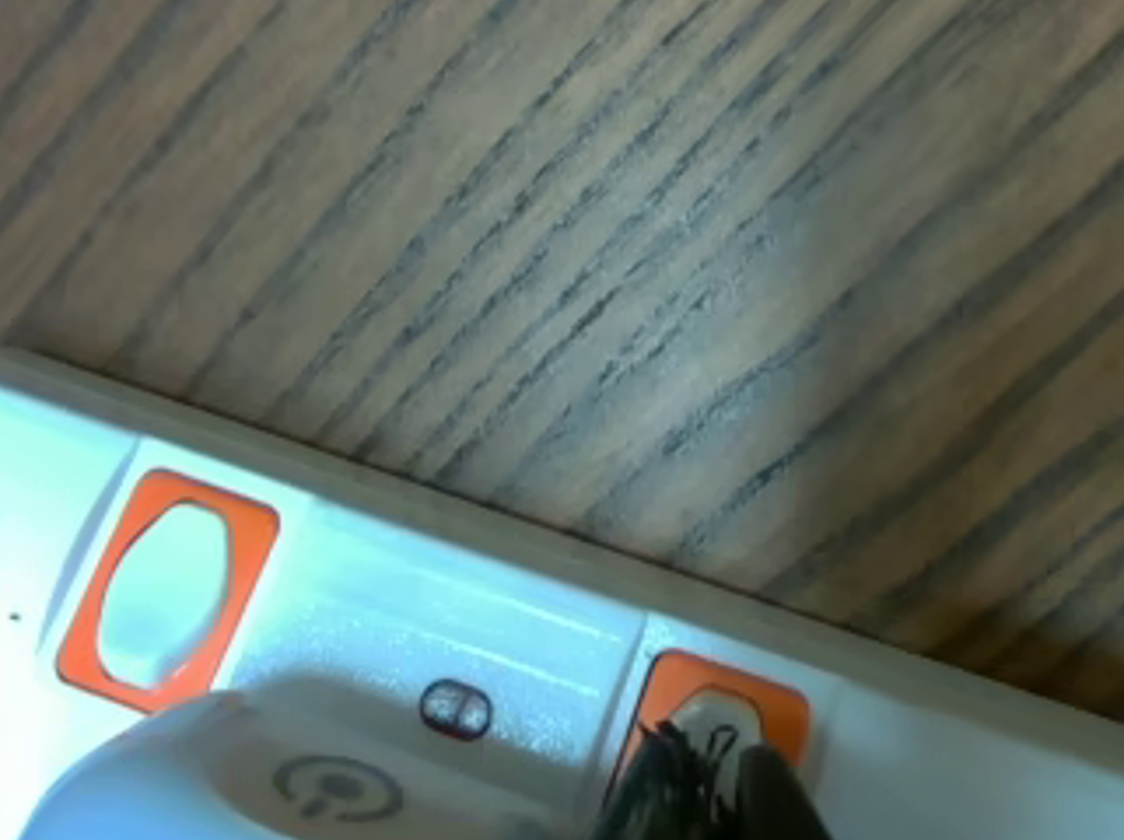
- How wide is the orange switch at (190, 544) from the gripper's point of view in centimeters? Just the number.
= 1.5
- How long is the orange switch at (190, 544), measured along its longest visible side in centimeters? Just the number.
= 2.2
